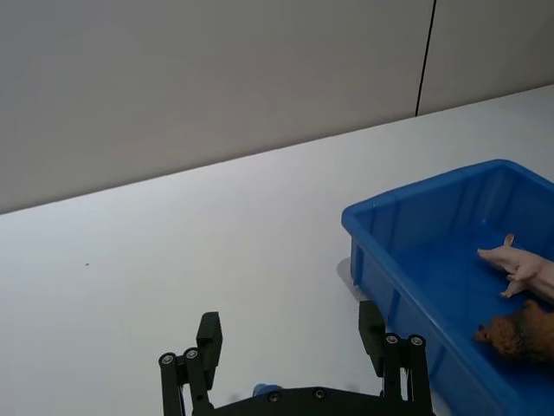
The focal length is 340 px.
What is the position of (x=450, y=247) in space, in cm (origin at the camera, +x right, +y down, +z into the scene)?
(16.4, 4.2, 32.3)

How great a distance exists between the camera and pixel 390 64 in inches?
19.52

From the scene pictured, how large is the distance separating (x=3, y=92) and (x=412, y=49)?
51.5 cm

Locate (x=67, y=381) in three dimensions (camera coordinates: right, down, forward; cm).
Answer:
(-15.3, 13.0, 24.5)

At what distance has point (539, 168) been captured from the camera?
42.3 cm

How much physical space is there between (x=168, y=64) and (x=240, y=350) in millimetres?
323

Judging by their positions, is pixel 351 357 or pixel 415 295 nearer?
pixel 415 295

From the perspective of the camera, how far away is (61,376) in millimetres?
248

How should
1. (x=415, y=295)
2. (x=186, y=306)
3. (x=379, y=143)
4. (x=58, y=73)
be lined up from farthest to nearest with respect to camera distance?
(x=379, y=143), (x=58, y=73), (x=186, y=306), (x=415, y=295)

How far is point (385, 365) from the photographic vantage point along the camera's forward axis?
148 mm

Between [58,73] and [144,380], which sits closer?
[144,380]

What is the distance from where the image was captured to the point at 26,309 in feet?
0.96

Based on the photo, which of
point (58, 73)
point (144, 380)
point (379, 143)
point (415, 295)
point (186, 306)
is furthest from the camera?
point (379, 143)

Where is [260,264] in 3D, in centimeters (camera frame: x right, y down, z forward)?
(-1.7, 5.9, 32.7)

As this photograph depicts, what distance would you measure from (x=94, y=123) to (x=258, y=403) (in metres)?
0.39

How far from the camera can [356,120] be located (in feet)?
1.74

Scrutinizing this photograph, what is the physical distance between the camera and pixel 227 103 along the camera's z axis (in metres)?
0.45

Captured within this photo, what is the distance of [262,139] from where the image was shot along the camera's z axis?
493 mm

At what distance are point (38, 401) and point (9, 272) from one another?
0.15 m

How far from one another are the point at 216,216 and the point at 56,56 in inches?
9.32

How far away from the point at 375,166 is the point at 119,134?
0.33 m

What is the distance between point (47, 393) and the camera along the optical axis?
0.787ft

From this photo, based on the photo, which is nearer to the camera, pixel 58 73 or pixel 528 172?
pixel 528 172
